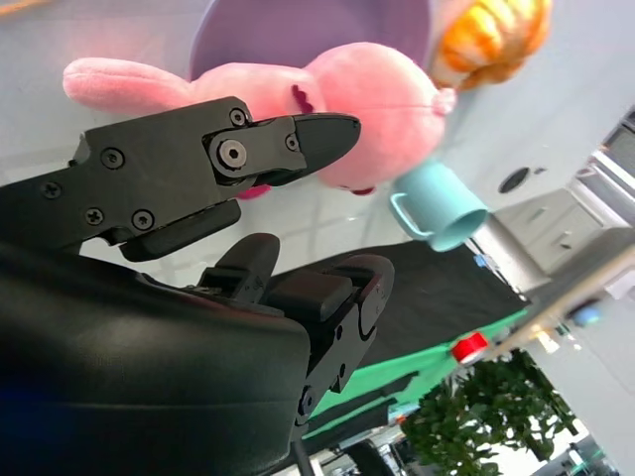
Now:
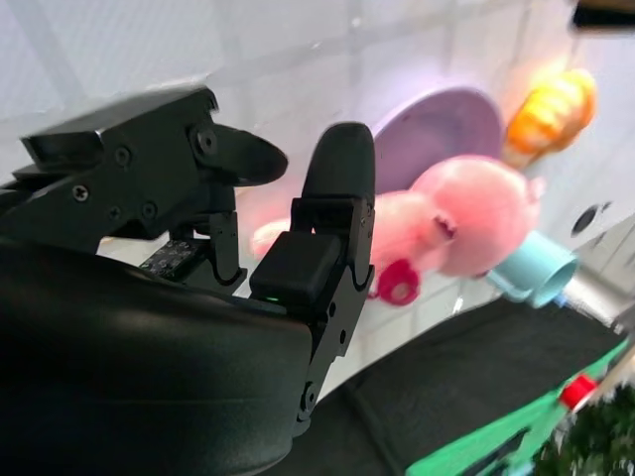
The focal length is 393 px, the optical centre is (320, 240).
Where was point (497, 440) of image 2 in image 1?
[385, 378]
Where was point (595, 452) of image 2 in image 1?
[481, 402]
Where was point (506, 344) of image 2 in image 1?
[417, 292]
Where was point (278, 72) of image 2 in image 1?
out of view
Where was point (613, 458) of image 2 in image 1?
[494, 408]
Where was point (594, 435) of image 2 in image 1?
[484, 388]
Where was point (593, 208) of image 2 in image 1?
[525, 169]
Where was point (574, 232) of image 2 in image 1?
[502, 190]
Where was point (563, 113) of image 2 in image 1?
[507, 25]
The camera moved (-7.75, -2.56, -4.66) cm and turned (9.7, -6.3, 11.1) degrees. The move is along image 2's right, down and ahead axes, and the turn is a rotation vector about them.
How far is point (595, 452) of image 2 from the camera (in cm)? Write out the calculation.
Same point in image 1: (481, 402)
Lens distortion: small
Without the rotation = (481, 402) rotated by (-9.7, 6.3, -11.1) degrees = (591, 454)
Parallax in x = 591 - 595 = -4 px, too small to triangulate
Depth ~ 255.7 cm
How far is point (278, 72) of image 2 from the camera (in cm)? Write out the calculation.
Same point in image 1: out of view, so can't triangulate
Depth ~ 25.8 cm
